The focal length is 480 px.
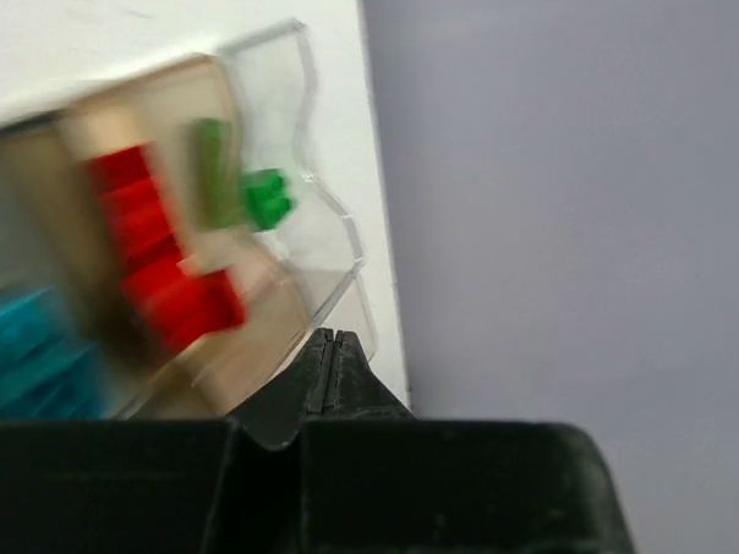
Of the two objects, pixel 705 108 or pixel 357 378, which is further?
pixel 705 108

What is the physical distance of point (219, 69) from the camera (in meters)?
0.295

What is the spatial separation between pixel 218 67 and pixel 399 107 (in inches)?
9.81

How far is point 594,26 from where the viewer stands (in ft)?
1.342

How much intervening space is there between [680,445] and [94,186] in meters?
0.609

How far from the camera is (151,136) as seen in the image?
0.255 metres

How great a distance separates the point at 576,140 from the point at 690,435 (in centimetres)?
34.3

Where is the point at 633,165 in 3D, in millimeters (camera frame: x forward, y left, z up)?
(440, -237, 100)

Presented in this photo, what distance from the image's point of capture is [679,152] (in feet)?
1.378

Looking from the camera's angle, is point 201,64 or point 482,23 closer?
point 201,64

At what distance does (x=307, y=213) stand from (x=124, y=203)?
17.8 centimetres

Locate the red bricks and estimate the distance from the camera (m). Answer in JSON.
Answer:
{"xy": [168, 264], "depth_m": 0.233}

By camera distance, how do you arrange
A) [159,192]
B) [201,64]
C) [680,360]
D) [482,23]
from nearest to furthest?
1. [159,192]
2. [201,64]
3. [482,23]
4. [680,360]

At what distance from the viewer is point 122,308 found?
0.810 ft

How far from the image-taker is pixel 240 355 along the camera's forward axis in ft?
1.074

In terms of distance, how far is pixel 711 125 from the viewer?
0.403m

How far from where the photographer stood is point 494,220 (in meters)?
0.515

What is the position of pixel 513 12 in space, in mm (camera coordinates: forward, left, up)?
(430, -127, 233)
